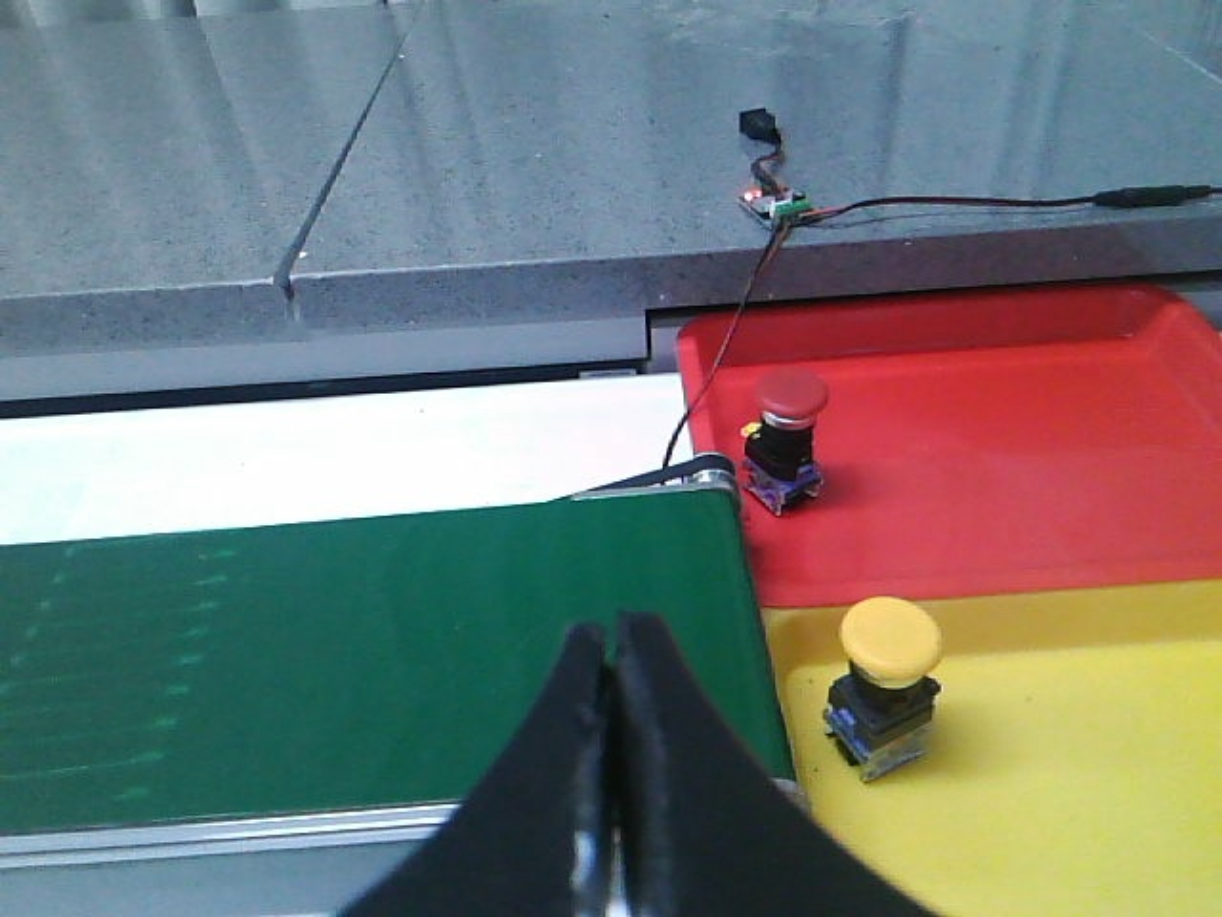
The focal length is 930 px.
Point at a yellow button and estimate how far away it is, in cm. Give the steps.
Position in the image: (888, 635)
Edge pixels: (856, 605), (925, 673)
Span in pixels = √((925 - 856)² + (673 - 605)²) = 97 px
Physical span ≈ 3.6 cm
Distance from the camera = focal length · physical span / span in pixels = 930 · 3.6 / 97 = 34.5 cm
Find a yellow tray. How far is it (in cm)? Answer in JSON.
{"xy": [1062, 793], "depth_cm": 38.2}
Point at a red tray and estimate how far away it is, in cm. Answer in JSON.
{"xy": [1016, 440], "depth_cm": 54.9}
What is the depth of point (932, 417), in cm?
57.1
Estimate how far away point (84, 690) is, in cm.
37.5
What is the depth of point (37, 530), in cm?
54.6
